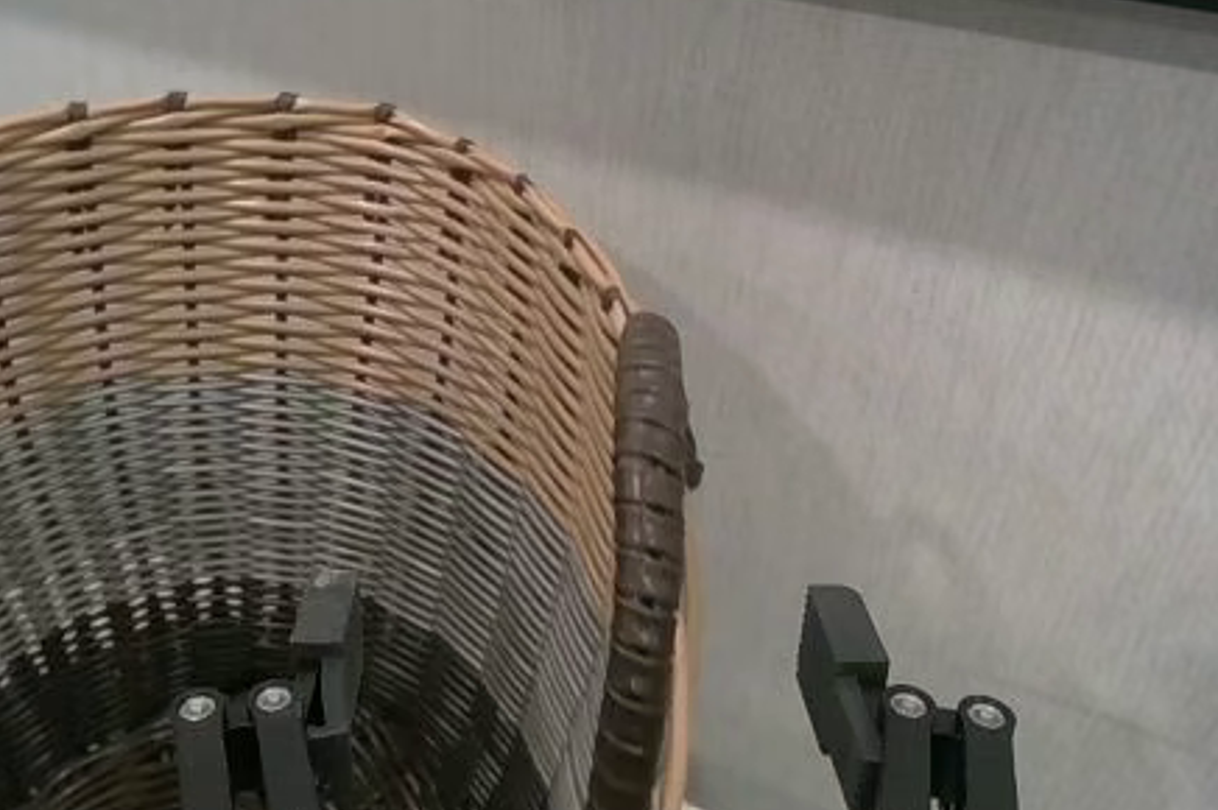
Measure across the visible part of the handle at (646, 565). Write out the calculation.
Physical span ≈ 1.2 cm
Opposite edges: (614, 563), (687, 568)
Span in pixels = √((687 - 614)² + (568 - 563)²) = 73 px
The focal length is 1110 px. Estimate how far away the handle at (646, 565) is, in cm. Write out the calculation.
Distance from the camera = focal length · physical span / span in pixels = 1110 · 1.2 / 73 = 18.2 cm
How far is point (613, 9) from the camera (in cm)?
47.7
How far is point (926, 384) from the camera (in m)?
0.49
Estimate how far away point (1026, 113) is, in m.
0.41
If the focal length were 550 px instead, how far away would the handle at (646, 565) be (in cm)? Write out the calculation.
Distance from the camera = focal length · physical span / span in pixels = 550 · 1.2 / 73 = 9.0 cm
